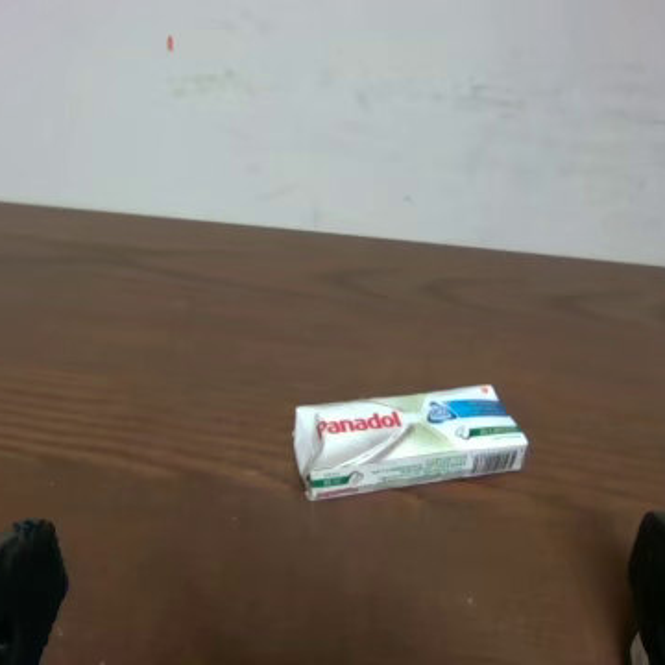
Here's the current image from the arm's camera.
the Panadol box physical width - 0.050 m
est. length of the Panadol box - 0.125 m
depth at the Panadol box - 0.316 m
